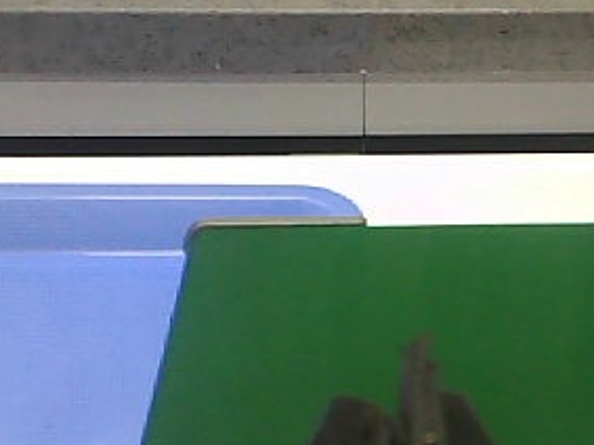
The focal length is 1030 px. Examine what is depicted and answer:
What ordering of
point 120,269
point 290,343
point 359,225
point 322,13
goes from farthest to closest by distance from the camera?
point 322,13
point 120,269
point 359,225
point 290,343

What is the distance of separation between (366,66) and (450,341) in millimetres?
253

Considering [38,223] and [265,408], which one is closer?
[265,408]

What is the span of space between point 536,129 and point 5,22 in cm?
31.5

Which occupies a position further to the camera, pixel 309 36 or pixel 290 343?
pixel 309 36

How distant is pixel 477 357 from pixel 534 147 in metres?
0.276

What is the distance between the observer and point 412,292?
417 millimetres

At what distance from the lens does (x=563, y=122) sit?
2.021 ft

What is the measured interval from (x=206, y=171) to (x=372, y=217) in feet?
0.367

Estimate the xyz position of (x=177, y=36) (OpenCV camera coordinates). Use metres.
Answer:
(-0.068, -0.106, 0.599)

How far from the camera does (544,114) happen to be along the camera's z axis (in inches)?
24.14

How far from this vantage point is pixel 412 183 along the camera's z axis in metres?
0.604

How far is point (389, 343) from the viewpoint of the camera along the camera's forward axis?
0.392 meters

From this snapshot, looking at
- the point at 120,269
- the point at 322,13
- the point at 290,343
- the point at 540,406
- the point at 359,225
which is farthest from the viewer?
the point at 322,13

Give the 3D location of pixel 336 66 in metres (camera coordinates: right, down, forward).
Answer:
(0.023, -0.092, 0.603)

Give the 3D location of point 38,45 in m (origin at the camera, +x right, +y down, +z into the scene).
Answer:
(-0.147, -0.102, 0.609)

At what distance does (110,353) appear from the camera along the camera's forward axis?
0.490m

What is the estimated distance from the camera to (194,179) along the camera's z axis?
61.5 cm

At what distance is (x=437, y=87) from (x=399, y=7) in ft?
0.177

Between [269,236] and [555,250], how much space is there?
12.4 cm

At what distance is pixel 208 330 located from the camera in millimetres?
404

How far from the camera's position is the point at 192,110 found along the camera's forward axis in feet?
2.069

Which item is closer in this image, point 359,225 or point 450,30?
point 359,225
